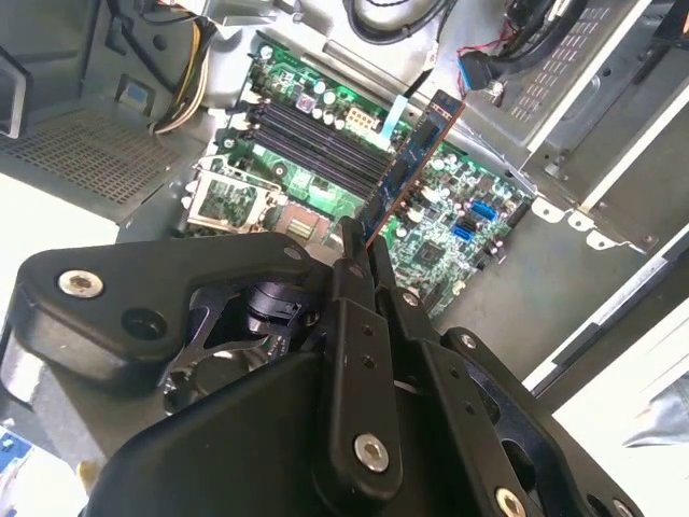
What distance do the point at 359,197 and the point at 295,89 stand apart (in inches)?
3.70

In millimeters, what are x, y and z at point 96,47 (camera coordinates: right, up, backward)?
(-179, 152, -304)

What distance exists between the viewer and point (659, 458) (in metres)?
0.820

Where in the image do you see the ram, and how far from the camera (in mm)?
(411, 156), 147 mm

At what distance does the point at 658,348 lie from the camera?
465 mm

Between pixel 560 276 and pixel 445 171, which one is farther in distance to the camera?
pixel 445 171

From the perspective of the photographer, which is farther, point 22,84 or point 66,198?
point 66,198

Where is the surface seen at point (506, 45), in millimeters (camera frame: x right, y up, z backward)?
(101, 131, -261)

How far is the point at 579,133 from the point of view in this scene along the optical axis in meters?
0.334

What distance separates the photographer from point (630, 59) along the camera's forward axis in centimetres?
30.5

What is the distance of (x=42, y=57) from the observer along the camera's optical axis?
256mm

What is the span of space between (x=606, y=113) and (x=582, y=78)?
0.173m

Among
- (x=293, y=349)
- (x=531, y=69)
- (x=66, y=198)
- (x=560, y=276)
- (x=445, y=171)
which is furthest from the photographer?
(x=445, y=171)

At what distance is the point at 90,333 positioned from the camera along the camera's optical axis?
62mm

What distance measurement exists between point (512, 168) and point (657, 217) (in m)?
0.087

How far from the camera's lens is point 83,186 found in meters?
0.219

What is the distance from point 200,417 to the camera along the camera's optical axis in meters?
0.063

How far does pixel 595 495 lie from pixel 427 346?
0.041 m
